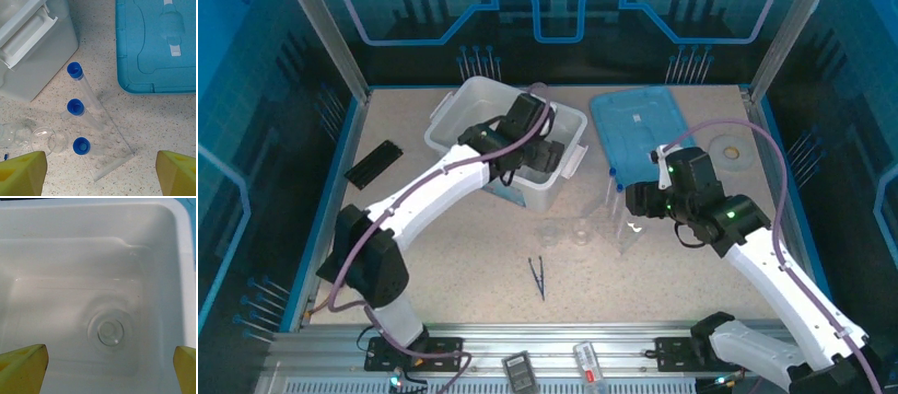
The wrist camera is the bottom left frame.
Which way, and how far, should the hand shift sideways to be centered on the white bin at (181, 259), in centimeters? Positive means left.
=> -6.1
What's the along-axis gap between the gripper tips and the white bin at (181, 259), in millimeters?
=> 69
